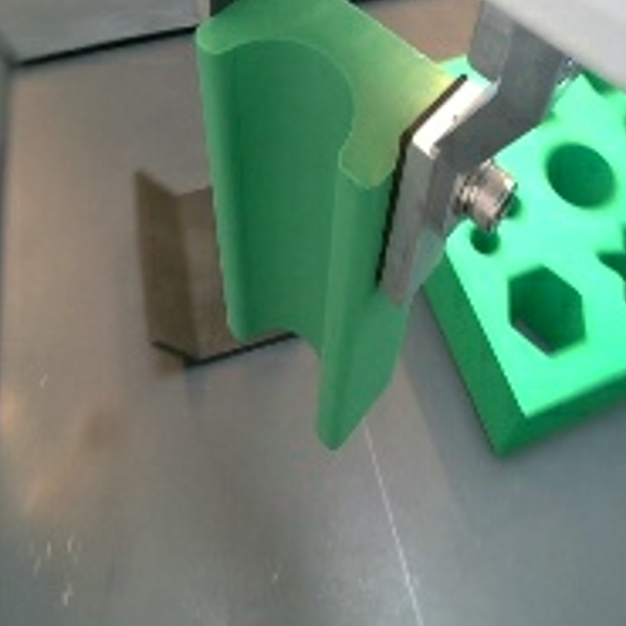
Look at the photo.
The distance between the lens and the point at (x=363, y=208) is 118 mm.
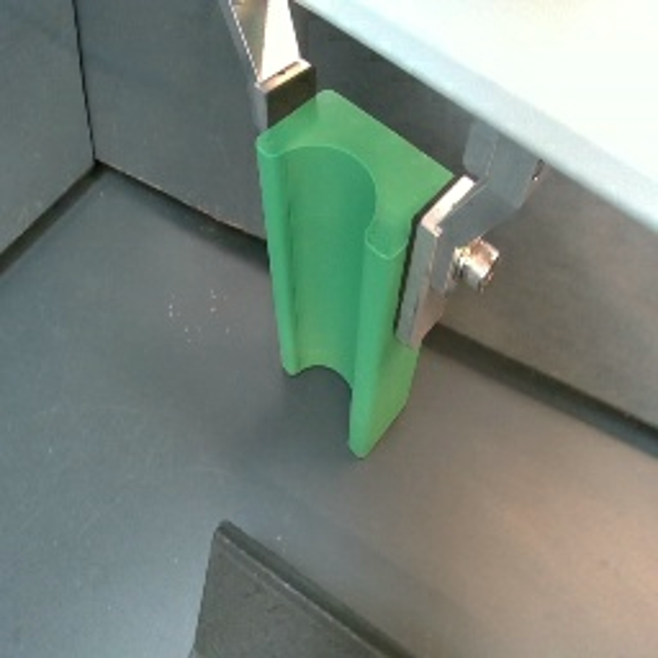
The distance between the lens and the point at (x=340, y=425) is 198 mm.
